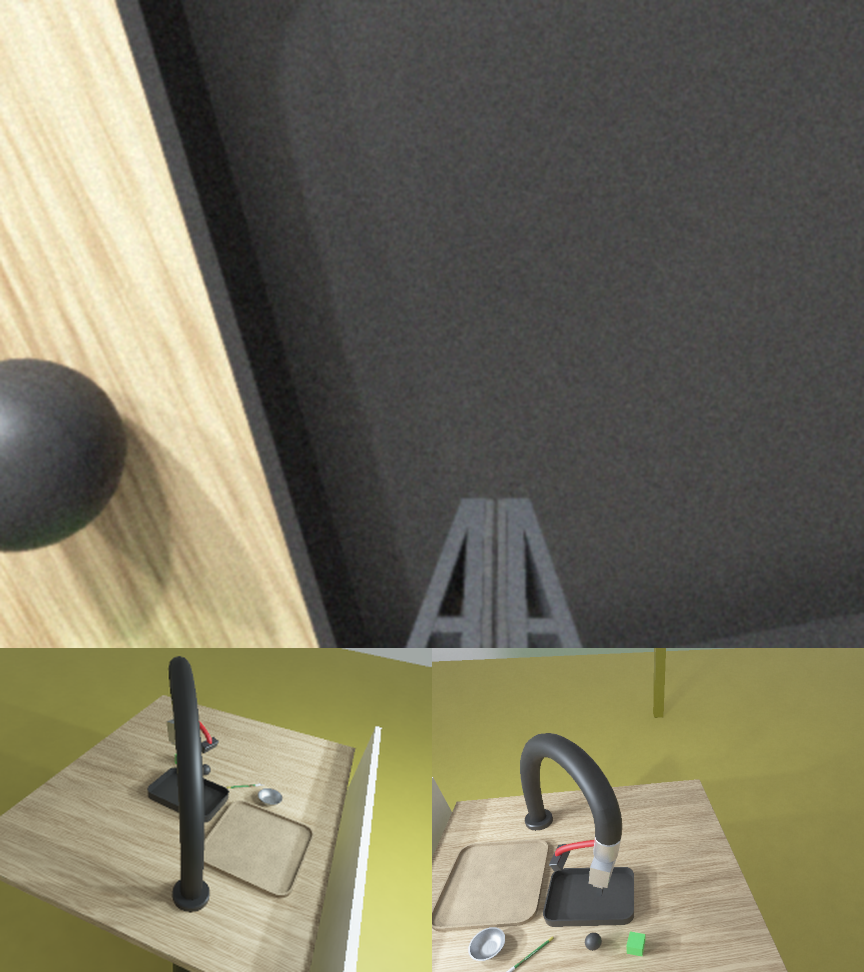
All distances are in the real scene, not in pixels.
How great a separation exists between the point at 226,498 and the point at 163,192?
0.242 ft

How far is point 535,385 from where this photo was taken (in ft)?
0.636

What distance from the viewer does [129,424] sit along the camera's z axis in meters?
0.204

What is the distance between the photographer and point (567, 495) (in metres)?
0.202

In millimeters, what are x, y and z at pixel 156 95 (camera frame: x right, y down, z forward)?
(-48, -40, 154)

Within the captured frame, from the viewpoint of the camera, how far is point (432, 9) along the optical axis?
171mm

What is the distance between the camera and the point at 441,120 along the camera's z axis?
6.99 inches

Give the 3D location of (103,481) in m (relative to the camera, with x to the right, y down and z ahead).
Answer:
(-0.066, 0.032, 0.179)

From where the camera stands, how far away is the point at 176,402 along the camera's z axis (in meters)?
0.202

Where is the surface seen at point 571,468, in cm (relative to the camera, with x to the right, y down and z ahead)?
(3.3, 3.4, 20.0)

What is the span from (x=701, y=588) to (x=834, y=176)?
10.4 centimetres

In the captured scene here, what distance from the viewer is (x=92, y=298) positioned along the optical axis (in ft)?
0.641

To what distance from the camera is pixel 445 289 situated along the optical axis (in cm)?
18.8

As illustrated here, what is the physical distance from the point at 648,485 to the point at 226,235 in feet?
0.363

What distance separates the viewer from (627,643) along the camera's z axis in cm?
21.4
